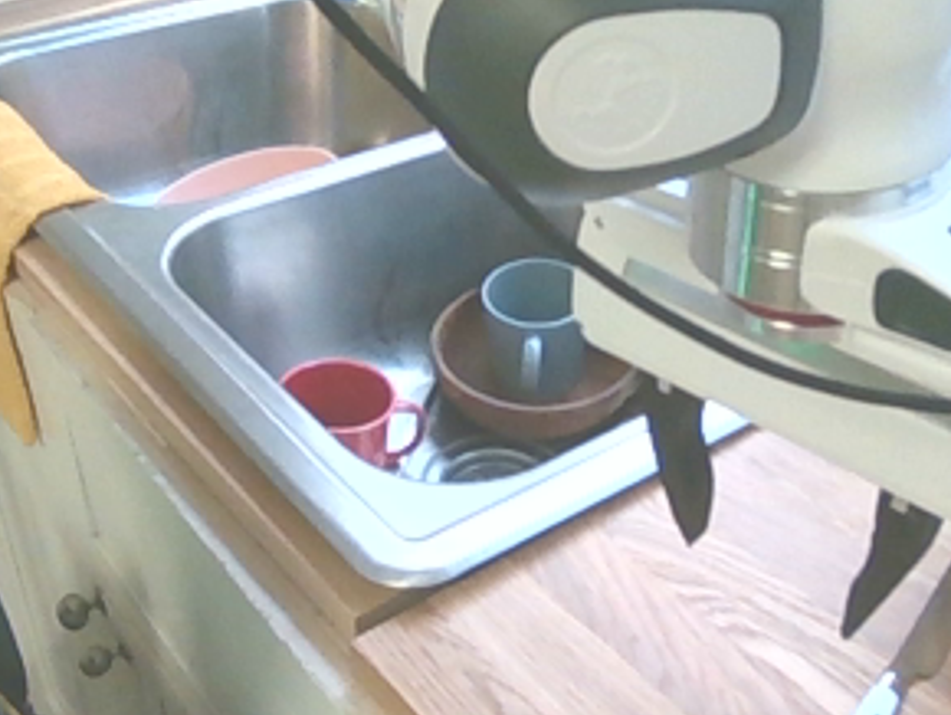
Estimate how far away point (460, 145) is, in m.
0.361
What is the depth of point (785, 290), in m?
0.420
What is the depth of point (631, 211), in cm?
48.9
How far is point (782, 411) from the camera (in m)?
0.482
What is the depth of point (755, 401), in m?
0.490
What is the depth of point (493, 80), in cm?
33.9
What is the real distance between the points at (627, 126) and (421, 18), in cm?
6.4
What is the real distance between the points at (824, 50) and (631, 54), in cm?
6.2
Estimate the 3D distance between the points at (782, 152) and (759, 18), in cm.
6.3
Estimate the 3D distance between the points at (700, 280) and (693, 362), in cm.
3.7
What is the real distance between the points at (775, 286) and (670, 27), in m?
0.118
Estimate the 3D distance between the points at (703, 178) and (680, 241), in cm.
5.6
